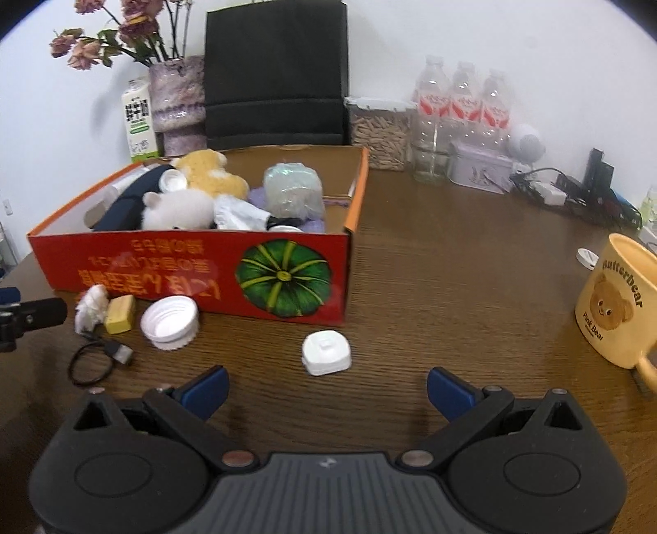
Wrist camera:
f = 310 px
For a two-finger grasp, how wide is the white cap located at 327,351?
About 28mm, judging by the image.

Distance of the yellow block located at 122,307 from the lens?
The yellow block located at 122,307 sits about 198mm away.

depth of the red cardboard box located at 267,275
It's about 178mm away.

I want to know how far the red cardboard box located at 267,275 is from the yellow block located at 122,307.
approx 128mm

